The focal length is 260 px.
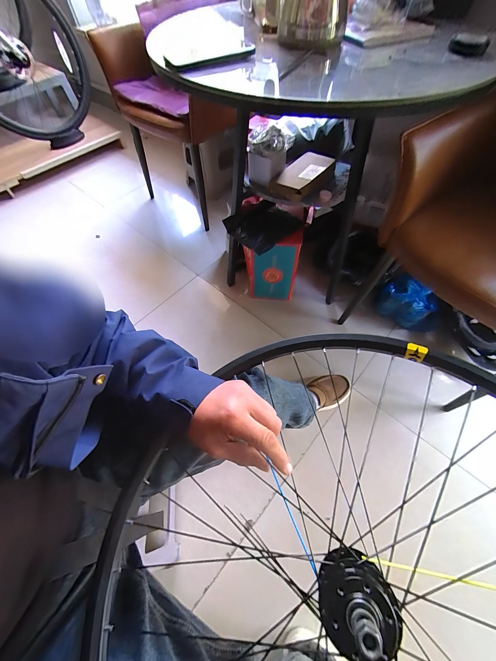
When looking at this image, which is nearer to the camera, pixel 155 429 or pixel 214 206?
pixel 155 429

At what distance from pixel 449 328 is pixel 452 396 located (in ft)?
0.795

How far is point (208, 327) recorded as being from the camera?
3.772ft

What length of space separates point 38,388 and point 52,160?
1.985 meters

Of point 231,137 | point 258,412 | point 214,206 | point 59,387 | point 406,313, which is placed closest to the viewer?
point 59,387

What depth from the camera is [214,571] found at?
0.655 m

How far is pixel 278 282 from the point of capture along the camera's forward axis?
95.5 cm

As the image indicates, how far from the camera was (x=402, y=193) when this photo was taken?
56.4 centimetres

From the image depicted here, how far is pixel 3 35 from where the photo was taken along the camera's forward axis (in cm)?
113.8

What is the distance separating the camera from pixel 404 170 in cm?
53.3

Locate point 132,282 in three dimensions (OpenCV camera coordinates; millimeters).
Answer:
(-570, -237, 1265)

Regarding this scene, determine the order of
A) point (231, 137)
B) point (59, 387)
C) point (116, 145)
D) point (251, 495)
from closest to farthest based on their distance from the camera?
1. point (59, 387)
2. point (251, 495)
3. point (231, 137)
4. point (116, 145)

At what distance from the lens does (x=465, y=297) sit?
595 mm

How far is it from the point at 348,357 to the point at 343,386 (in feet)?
0.388

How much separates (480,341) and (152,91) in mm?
1424

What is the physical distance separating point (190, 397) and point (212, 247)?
108.8 centimetres

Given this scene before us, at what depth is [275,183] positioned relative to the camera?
73.2 centimetres

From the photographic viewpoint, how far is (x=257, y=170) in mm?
742

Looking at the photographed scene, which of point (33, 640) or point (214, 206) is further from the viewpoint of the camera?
point (214, 206)

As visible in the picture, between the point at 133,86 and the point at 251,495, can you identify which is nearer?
the point at 251,495

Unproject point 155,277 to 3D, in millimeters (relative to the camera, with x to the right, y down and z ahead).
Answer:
(-456, -262, 1261)

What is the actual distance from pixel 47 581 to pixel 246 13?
40.50 inches

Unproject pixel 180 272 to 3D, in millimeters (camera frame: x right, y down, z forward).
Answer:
(-319, -271, 1207)
